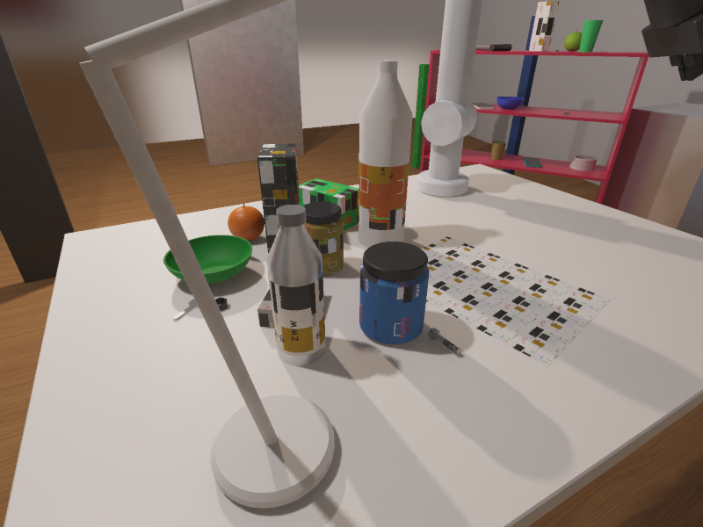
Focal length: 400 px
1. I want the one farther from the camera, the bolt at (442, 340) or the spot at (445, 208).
Looks like the spot at (445, 208).
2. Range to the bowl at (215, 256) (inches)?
About 27.5in.
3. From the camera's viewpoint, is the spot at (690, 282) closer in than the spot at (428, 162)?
yes
